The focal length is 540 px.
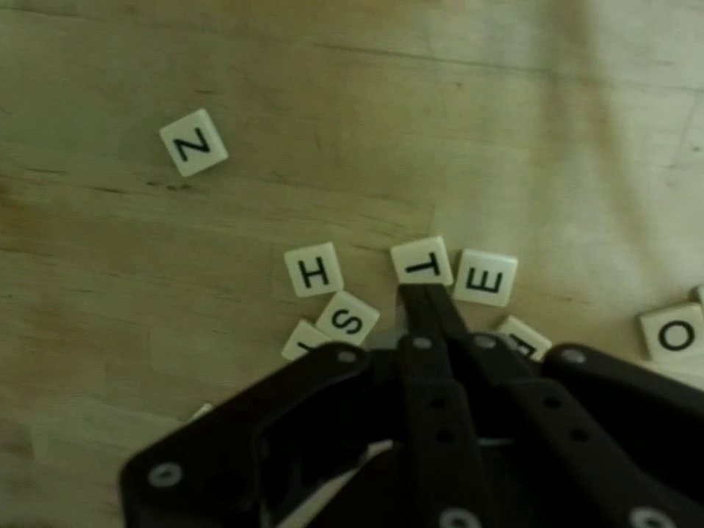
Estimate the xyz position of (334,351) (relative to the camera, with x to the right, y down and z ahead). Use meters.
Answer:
(-0.004, 0.020, 0.120)

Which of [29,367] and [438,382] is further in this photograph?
[29,367]

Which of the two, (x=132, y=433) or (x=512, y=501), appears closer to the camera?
(x=512, y=501)

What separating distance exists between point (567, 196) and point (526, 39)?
0.051m

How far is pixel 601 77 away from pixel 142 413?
22.5 centimetres

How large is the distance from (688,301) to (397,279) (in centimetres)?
9.7

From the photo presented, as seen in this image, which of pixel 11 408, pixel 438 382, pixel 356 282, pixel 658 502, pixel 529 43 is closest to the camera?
pixel 658 502

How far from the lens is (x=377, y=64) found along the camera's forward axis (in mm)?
173

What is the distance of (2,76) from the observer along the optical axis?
191mm

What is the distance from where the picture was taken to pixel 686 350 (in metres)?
0.194

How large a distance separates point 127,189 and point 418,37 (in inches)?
4.68

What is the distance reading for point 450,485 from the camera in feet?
0.246

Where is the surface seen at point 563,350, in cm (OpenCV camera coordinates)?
(4.8, 2.0, 12.5)

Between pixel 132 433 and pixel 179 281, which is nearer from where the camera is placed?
pixel 179 281

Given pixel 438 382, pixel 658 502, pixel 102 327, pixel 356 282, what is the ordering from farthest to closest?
pixel 102 327
pixel 356 282
pixel 438 382
pixel 658 502

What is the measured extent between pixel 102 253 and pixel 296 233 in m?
0.083

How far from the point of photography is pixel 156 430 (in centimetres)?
24.5

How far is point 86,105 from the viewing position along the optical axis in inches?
7.52

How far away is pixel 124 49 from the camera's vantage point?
0.182 meters

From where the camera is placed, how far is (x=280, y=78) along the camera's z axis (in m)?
0.178

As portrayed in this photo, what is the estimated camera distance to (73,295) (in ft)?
0.733

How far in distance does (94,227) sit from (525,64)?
16.7 centimetres

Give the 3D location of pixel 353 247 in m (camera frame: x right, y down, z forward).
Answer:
(0.000, -0.006, 0.197)
